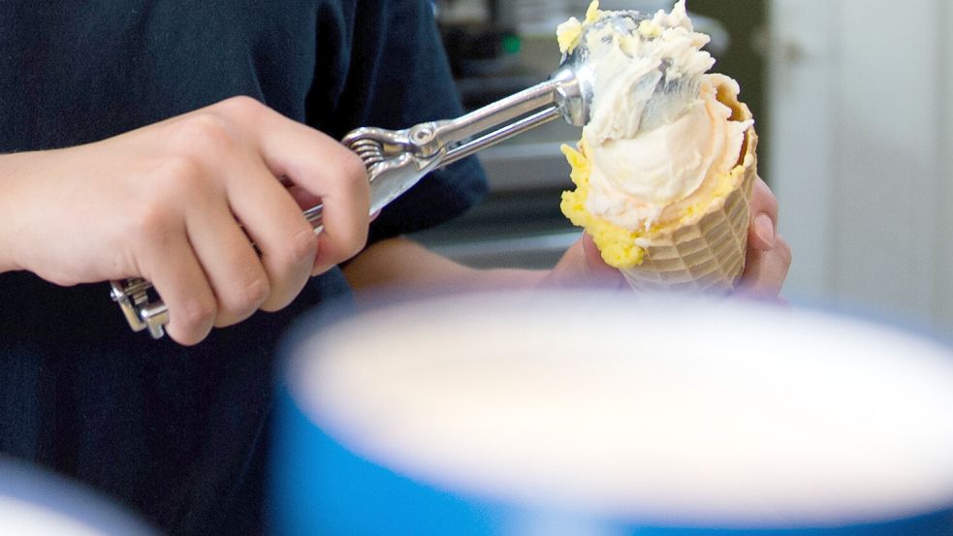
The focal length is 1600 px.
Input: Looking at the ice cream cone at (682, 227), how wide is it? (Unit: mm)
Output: Around 64 mm, I'd say.
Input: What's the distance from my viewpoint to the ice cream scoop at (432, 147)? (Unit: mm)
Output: Somewhere near 535 mm.
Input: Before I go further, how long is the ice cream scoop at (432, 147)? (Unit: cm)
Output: close to 20 cm
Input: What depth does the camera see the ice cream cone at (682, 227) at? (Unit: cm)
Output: The camera is 59 cm from the ice cream cone at (682, 227).
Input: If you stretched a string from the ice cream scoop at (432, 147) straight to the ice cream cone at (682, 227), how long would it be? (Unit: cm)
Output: I get 11 cm.
